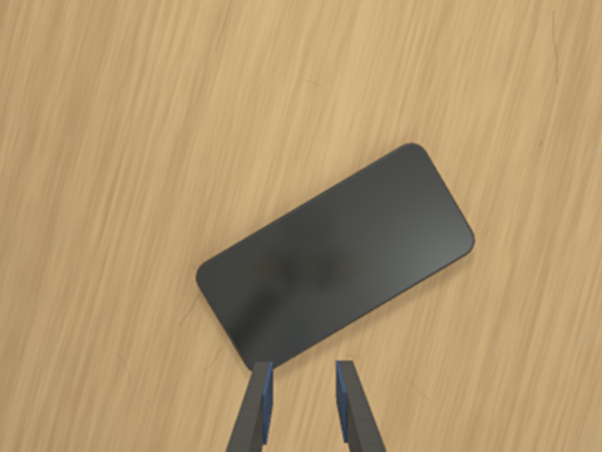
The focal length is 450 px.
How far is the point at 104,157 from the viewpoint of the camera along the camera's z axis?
0.823 feet

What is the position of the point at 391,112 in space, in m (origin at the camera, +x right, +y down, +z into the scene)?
(0.051, -0.064, 0.248)

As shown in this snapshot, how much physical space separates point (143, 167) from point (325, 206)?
0.341ft

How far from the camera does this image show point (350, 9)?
248 mm

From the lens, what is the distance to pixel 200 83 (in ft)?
0.819

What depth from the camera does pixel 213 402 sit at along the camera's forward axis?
0.827 ft

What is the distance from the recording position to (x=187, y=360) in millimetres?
252

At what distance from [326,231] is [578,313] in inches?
5.95

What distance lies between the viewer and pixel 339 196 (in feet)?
0.791

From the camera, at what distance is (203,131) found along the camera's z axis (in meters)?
0.250

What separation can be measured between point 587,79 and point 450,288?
0.461ft

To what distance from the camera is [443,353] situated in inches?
9.83

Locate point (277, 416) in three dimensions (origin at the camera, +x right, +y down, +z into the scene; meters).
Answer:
(-0.013, 0.107, 0.252)

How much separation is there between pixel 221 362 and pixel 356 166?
0.134 metres

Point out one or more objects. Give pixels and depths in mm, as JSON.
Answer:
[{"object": "phone", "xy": [335, 258], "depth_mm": 242}]
